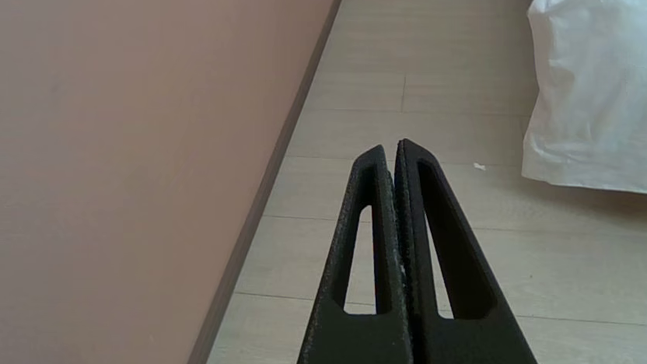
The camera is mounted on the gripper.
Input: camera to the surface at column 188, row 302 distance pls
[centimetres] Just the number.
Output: 76.9
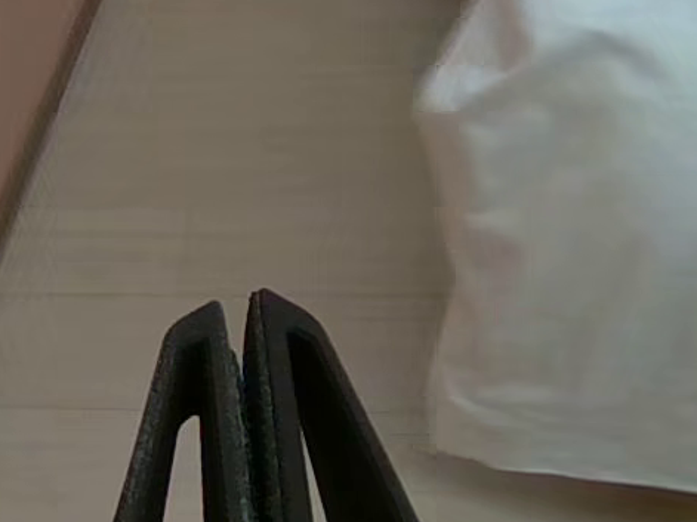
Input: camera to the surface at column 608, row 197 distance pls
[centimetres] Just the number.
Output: 71.3
